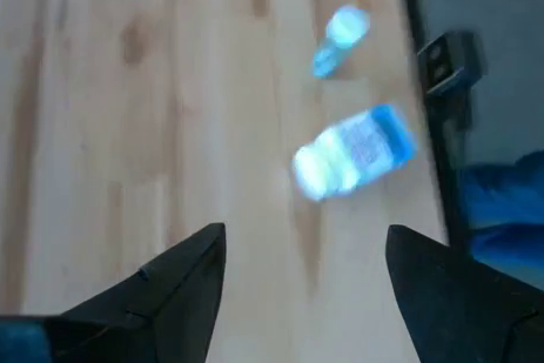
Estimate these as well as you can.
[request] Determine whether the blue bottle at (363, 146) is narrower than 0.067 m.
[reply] Yes.
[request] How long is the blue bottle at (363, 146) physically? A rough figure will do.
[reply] 0.09 m.
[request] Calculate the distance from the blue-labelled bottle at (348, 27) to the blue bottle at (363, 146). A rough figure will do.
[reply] 0.09 m.
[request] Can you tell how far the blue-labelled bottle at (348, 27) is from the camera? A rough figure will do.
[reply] 0.28 m.
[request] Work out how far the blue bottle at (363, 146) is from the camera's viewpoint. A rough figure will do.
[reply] 0.28 m.
